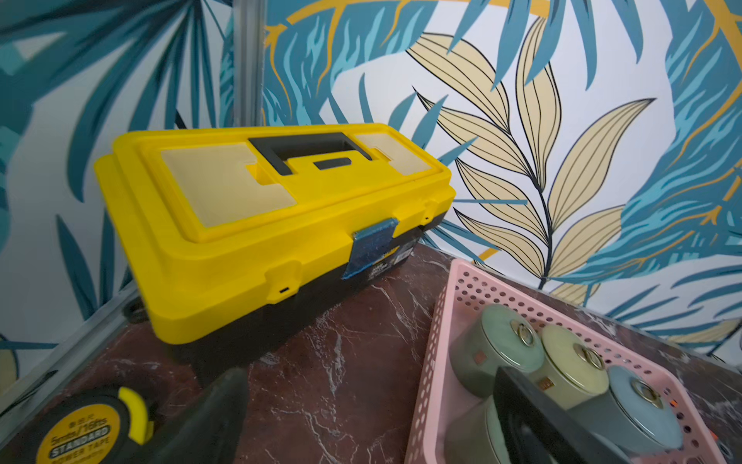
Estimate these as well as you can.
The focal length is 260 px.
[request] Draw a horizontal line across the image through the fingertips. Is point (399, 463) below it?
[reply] Yes.
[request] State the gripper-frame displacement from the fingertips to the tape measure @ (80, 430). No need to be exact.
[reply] Left 0.21 metres, then down 0.12 metres, then forward 0.04 metres.
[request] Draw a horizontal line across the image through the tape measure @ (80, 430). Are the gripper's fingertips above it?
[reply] Yes.
